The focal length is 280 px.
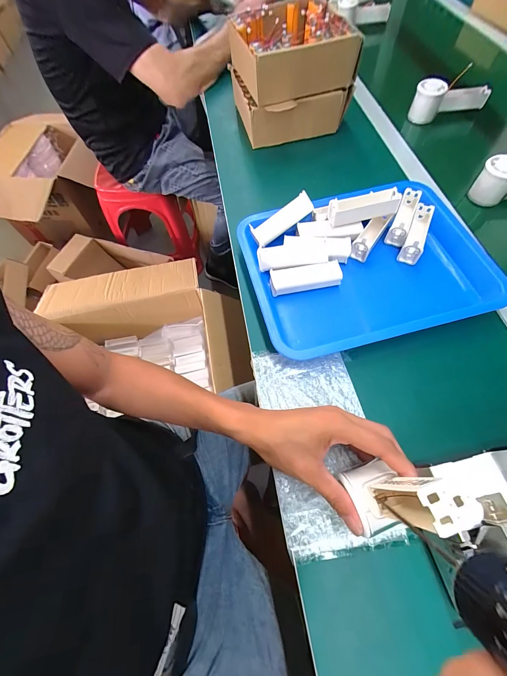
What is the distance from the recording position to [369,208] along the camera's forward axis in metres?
0.432

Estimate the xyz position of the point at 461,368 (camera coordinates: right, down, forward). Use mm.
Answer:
(264, 39, 358)

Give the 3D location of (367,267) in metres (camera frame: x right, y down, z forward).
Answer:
(0.191, -0.117, 0.472)

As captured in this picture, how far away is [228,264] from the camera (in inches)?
49.17

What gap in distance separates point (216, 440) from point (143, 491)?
0.201 m

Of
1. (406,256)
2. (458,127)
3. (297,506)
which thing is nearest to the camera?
(297,506)

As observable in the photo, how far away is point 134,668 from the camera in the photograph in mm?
231

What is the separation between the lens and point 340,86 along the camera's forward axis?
571mm

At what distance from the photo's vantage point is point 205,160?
0.924m

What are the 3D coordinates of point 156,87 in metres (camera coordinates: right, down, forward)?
(-0.246, -0.636, 0.717)

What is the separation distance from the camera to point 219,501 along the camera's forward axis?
0.453m

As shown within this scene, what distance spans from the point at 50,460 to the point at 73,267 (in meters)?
1.288

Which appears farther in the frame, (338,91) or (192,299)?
(192,299)

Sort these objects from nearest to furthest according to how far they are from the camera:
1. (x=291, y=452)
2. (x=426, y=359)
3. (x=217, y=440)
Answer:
(x=291, y=452)
(x=426, y=359)
(x=217, y=440)

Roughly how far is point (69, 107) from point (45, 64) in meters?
0.172

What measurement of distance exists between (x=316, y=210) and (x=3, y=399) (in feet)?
1.505

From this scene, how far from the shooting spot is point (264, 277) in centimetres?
43.1

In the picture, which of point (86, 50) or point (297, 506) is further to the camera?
point (86, 50)

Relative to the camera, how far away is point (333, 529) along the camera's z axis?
29.3 centimetres

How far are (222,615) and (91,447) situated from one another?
350 mm

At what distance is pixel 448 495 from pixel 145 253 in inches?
48.43

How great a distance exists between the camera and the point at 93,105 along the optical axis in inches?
30.84

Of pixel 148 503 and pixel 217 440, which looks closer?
pixel 148 503
